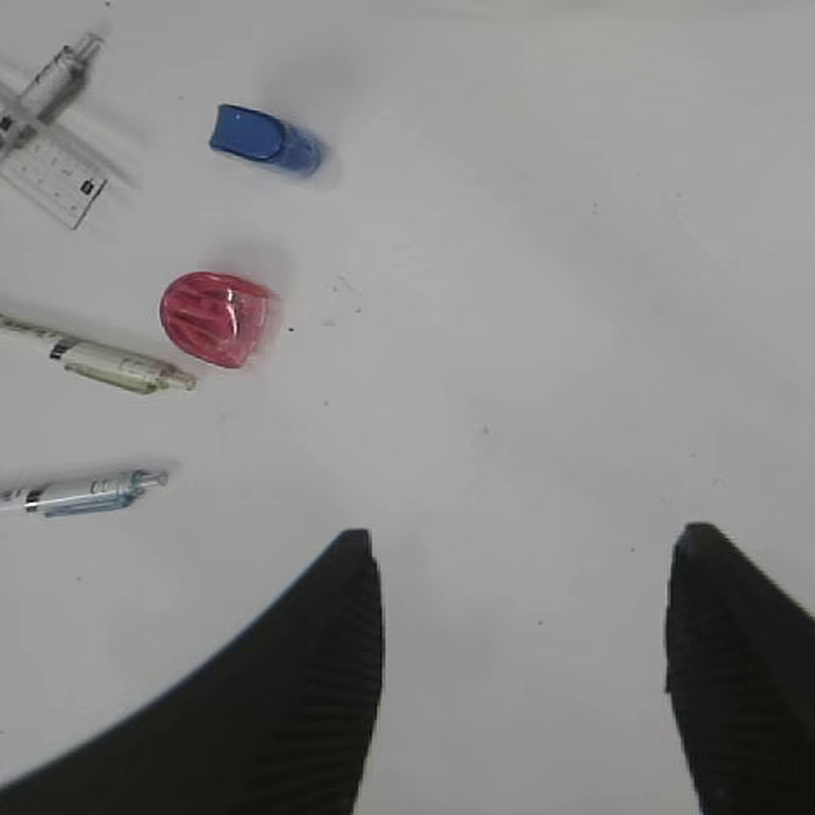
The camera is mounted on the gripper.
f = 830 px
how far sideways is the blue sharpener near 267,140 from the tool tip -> left by 9.3 centimeters
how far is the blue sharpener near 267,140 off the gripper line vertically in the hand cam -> up by 2.3 centimeters
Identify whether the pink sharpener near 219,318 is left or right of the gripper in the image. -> left
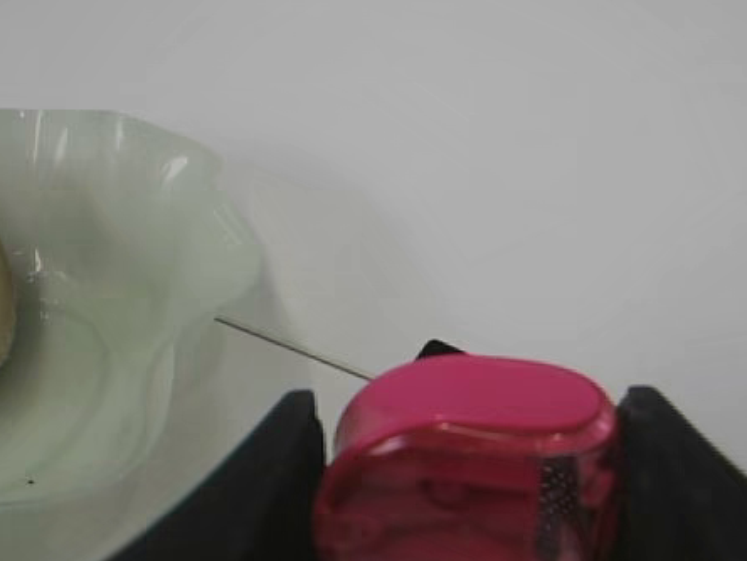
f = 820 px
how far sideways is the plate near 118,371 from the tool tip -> left by 12.9 centimeters
